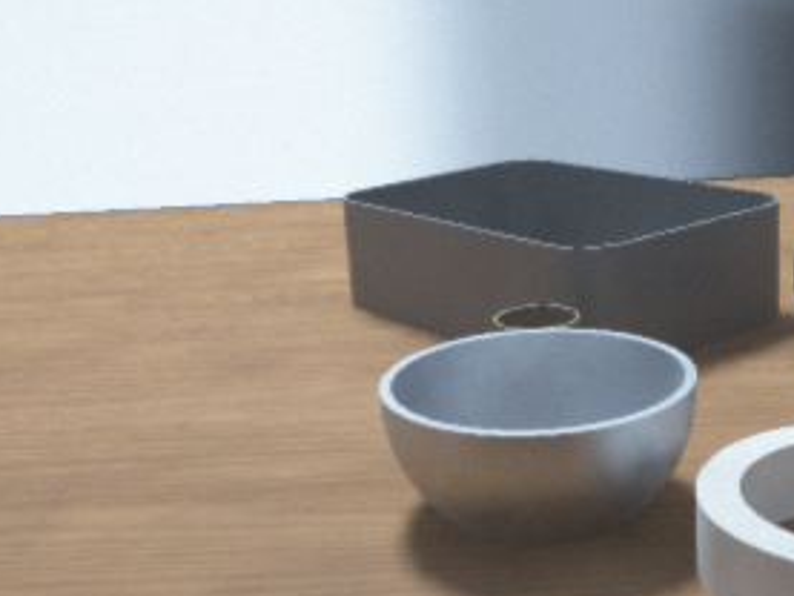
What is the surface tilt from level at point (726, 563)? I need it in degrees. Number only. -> 90
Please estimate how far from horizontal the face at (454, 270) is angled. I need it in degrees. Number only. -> 90
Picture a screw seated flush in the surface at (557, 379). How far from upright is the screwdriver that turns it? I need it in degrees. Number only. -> 75
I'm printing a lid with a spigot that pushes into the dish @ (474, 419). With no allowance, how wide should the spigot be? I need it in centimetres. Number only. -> 9
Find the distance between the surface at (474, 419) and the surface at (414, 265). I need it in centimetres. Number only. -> 17
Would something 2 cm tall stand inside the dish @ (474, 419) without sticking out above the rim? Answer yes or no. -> yes
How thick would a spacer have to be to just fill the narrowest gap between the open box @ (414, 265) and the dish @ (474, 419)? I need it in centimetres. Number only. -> 7
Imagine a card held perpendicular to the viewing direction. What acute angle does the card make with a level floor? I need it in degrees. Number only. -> 75
